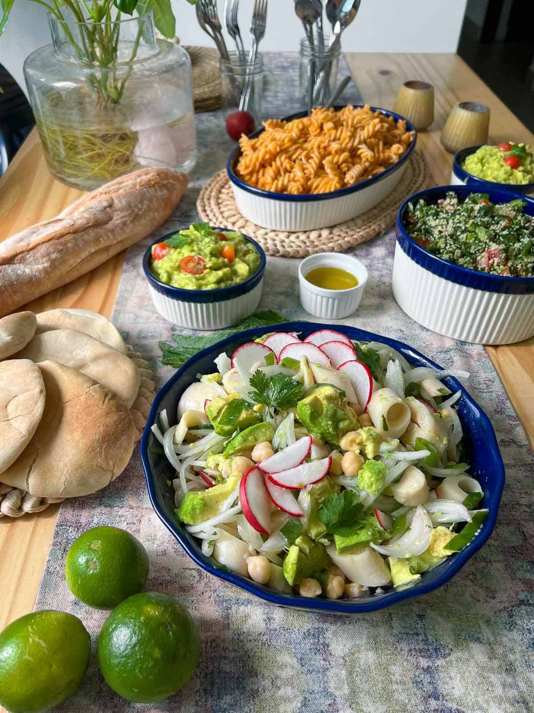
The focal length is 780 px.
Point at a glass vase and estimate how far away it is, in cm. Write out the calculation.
Location: (111, 100)
Edges: (40, 48), (194, 162)
Size in the image = sqrt((194 - 40)^2 + (162 - 48)^2) = 192 px
Physical size ≈ 23.4 cm
Distance = focal length * physical size / size in the image = 780 * 23.4 / 192 = 95.1 cm
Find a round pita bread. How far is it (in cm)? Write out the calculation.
Location: (87, 359)
Edges: (34, 337), (139, 382)
Size in the image = sqrt((139 - 34)^2 + (382 - 337)^2) = 114 px
Physical size ≈ 10.8 cm
Distance = focal length * physical size / size in the image = 780 * 10.8 / 114 = 73.9 cm
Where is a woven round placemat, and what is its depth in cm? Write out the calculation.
Location: (320, 239)
Edges: (203, 219), (431, 183)
Size in the image = sqrt((431 - 203)^2 + (219 - 183)^2) = 231 px
Physical size ≈ 28.7 cm
Distance = focal length * physical size / size in the image = 780 * 28.7 / 231 = 96.9 cm
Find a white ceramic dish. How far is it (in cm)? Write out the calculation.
Location: (319, 202)
Edges: (239, 211), (400, 178)
Size in the image = sqrt((400 - 239)^2 + (211 - 178)^2) = 164 px
Physical size ≈ 19.6 cm
Distance = focal length * physical size / size in the image = 780 * 19.6 / 164 = 93.2 cm
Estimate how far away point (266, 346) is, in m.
0.70
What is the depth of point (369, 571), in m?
0.58
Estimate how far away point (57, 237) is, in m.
0.87
